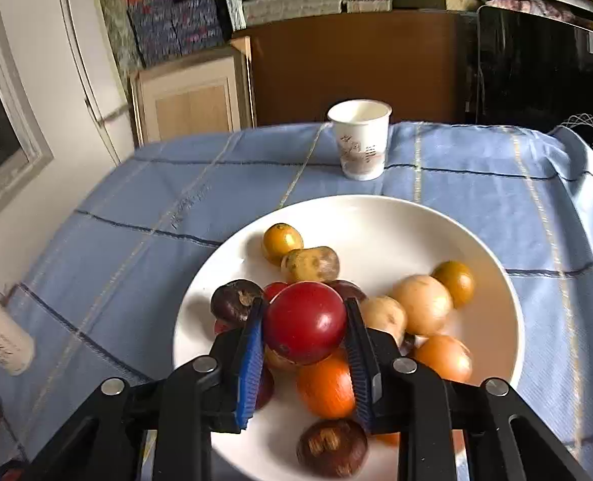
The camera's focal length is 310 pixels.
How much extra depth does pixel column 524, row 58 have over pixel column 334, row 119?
14.1 inches
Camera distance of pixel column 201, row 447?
2.1 inches
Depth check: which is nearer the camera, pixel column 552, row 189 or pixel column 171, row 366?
Pixel column 171, row 366
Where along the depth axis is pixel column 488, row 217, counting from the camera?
11.6 inches
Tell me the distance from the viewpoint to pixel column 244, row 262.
11.1 inches
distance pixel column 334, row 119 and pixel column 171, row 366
12.1 inches
